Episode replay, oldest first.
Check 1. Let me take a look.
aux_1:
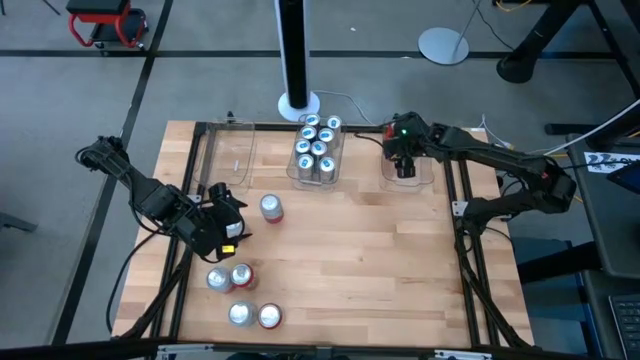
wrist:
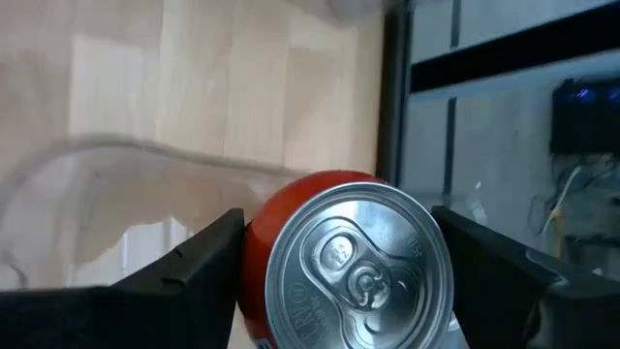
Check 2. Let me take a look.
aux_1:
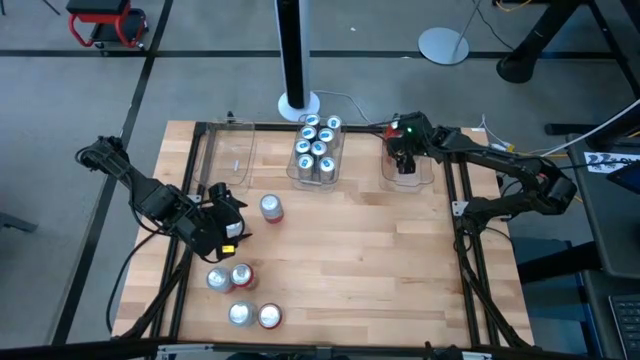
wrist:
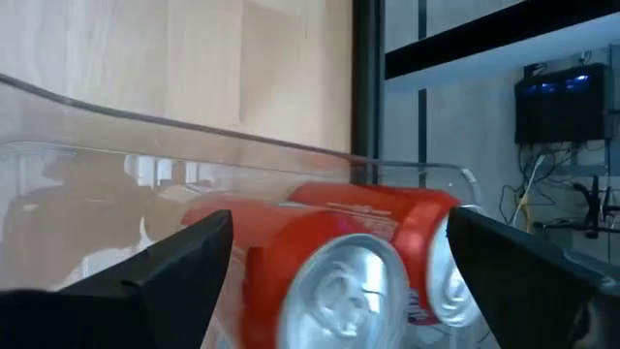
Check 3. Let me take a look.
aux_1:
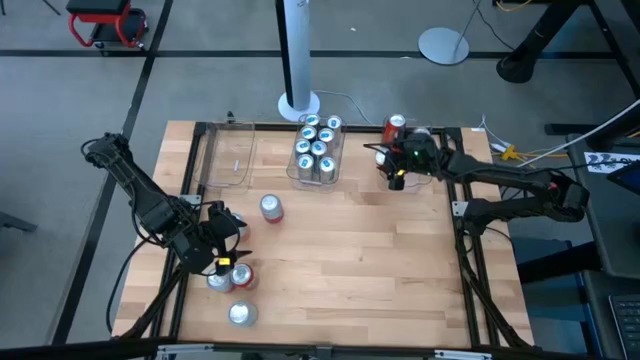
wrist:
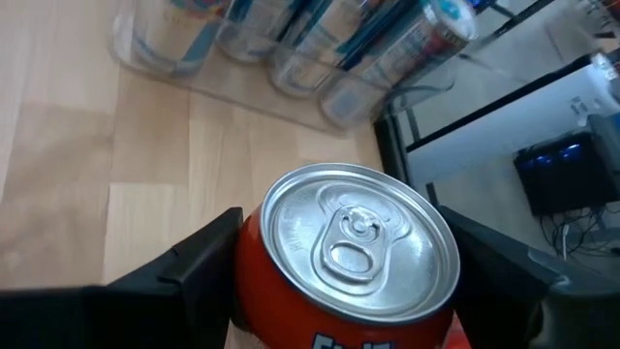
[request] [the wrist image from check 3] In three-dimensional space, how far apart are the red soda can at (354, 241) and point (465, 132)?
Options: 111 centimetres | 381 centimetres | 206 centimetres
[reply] 111 centimetres
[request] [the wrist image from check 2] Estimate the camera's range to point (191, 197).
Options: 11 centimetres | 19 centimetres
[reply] 19 centimetres
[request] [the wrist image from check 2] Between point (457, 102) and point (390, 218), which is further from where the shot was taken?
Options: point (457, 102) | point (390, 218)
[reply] point (457, 102)
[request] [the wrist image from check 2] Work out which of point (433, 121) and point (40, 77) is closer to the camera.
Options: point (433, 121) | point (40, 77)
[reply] point (40, 77)
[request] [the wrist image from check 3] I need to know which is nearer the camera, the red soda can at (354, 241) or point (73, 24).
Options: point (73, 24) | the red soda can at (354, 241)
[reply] the red soda can at (354, 241)
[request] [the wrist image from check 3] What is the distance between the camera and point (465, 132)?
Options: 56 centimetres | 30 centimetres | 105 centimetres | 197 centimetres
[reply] 105 centimetres
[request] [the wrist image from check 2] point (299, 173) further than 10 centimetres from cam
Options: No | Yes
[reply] Yes
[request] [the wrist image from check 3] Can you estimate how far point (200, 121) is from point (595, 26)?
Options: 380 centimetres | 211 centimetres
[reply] 380 centimetres
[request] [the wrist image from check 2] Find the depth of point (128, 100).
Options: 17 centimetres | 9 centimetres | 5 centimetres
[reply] 17 centimetres
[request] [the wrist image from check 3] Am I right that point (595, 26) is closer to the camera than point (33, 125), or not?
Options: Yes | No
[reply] No
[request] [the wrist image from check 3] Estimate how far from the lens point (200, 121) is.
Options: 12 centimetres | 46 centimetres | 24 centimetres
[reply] 24 centimetres
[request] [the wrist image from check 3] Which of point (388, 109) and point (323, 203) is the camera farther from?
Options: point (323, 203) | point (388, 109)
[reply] point (388, 109)
